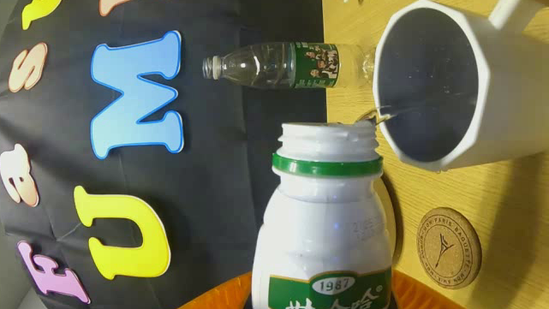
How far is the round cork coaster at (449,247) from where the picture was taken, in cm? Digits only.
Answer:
20.4
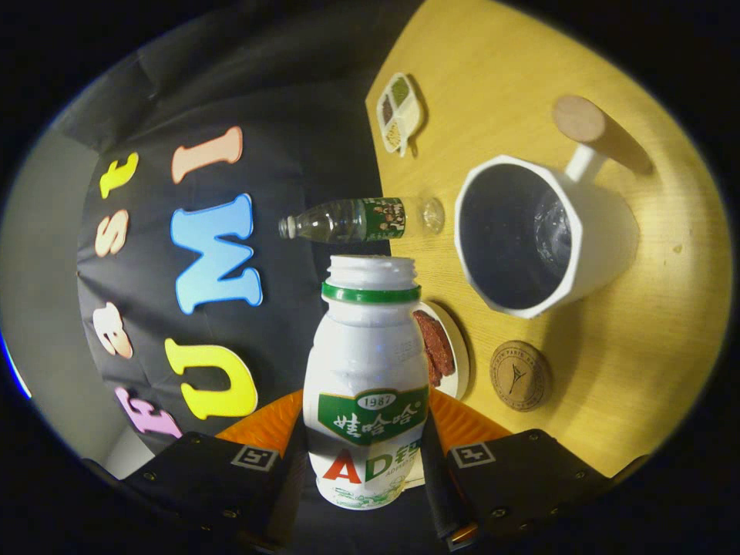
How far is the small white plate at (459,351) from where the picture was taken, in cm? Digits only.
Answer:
29.6
